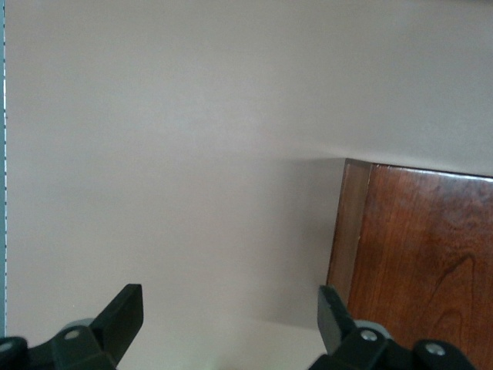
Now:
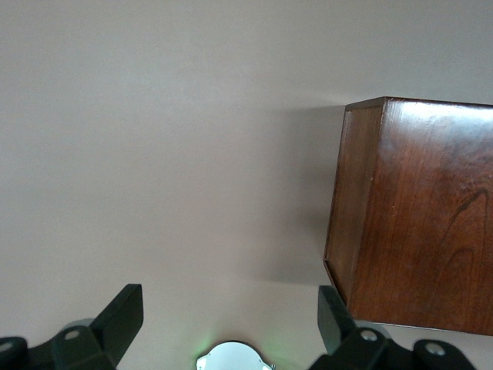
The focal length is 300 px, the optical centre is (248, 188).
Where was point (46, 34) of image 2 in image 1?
[82, 88]
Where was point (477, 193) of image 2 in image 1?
[463, 257]
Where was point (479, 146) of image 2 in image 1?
[463, 212]
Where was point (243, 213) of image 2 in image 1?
[246, 254]
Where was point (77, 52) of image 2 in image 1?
[106, 103]
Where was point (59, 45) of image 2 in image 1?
[92, 97]
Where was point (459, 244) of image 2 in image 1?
[447, 306]
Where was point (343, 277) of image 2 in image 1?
hidden
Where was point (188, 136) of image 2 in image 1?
[198, 180]
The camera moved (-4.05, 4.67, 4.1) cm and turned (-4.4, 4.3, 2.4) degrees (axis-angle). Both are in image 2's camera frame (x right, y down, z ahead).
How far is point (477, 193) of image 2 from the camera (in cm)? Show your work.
In image 1: (463, 257)
Lens distortion: small
Without the rotation = (463, 257) rotated by (4.4, -4.3, -2.4) degrees = (430, 222)
Parallax in x = 430 - 477 = -47 px
Pixels from centre = 430 - 248 = 182 px
Depth = (focal length * move right - pixels from centre * move ahead) / parallax = (300 * (-4.05) - 182 * 4.1) / (-47) = (-1215 - 746.2) / (-47) = -1961.2 / (-47) = 41.7 cm
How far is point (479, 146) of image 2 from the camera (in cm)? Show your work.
In image 1: (463, 212)
Lens distortion: small
Without the rotation = (463, 212) rotated by (4.4, -4.3, -2.4) degrees = (431, 180)
Parallax in x = 431 - 479 = -48 px
Pixels from centre = 431 - 248 = 183 px
Depth = (focal length * move right - pixels from centre * move ahead) / parallax = (300 * (-4.05) - 183 * 4.1) / (-48) = (-1215 - 750.3) / (-48) = -1965.3 / (-48) = 40.9 cm
